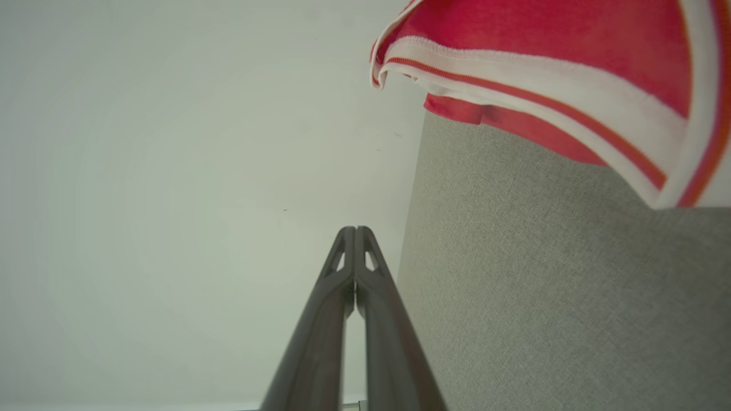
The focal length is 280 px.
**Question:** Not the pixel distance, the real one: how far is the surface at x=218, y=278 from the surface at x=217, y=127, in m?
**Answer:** approximately 0.332 m

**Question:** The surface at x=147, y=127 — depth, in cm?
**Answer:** approximately 48.3 cm

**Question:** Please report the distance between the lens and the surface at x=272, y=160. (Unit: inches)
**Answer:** approximately 21.4 in

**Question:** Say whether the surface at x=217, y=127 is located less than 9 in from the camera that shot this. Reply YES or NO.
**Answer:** NO

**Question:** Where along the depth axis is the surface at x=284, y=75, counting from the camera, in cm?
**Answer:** approximately 47.8 cm

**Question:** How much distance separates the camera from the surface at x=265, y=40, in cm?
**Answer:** approximately 44.8 cm

